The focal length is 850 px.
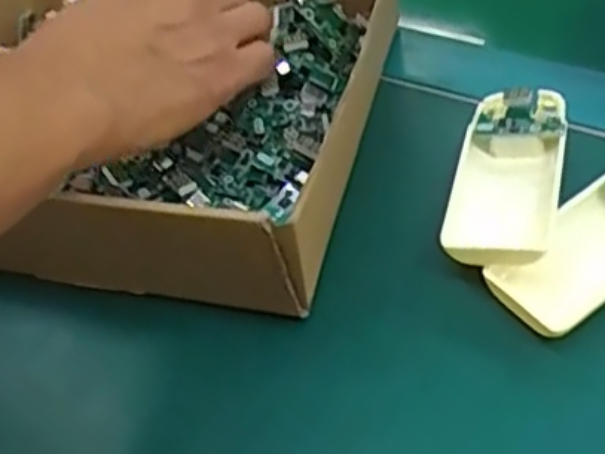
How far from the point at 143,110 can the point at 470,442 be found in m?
0.187

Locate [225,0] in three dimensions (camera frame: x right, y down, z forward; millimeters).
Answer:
(-33, -96, 367)

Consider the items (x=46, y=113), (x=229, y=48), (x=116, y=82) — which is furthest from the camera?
(x=229, y=48)

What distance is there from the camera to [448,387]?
35.2 centimetres

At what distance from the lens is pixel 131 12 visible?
337 mm

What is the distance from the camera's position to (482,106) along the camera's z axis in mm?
405

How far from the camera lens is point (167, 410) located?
378mm

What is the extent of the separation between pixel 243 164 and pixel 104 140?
0.091 m

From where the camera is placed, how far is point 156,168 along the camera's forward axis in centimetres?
39.9

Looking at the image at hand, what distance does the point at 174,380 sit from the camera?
1.236 ft

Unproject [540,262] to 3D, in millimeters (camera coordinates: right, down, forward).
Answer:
(99, 15, 347)

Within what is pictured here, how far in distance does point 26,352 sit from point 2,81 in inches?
5.06

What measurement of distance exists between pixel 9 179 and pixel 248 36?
15.4 cm

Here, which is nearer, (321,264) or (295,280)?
(295,280)

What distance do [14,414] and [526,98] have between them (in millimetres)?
267

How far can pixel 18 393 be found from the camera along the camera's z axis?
365 millimetres

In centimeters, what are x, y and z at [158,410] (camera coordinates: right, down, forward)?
(-6.3, 8.1, 37.8)

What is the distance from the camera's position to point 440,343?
35.5 cm

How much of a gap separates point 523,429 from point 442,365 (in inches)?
1.66

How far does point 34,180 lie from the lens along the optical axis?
0.271 m

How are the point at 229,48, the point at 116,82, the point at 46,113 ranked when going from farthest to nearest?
the point at 229,48 > the point at 116,82 > the point at 46,113

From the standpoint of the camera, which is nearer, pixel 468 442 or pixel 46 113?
pixel 46 113

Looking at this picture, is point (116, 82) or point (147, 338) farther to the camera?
point (147, 338)
